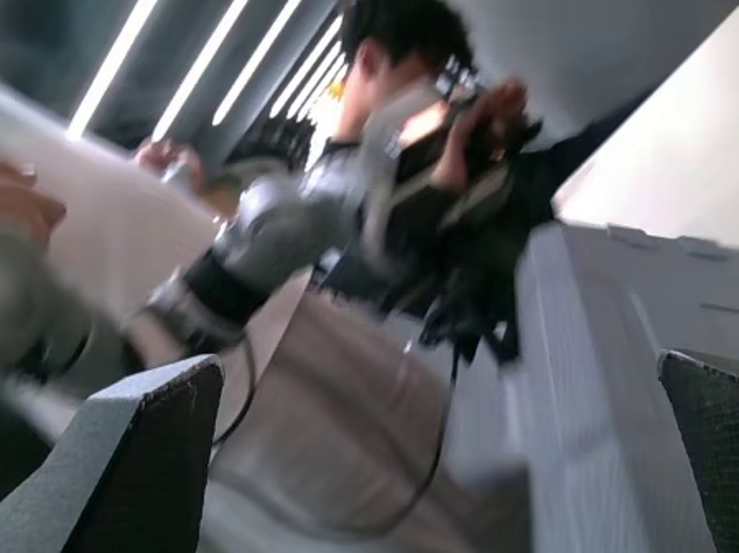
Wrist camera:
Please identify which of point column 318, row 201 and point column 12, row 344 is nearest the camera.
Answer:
point column 12, row 344
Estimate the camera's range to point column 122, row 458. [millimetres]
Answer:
66 millimeters
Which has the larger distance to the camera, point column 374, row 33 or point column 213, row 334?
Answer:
point column 374, row 33
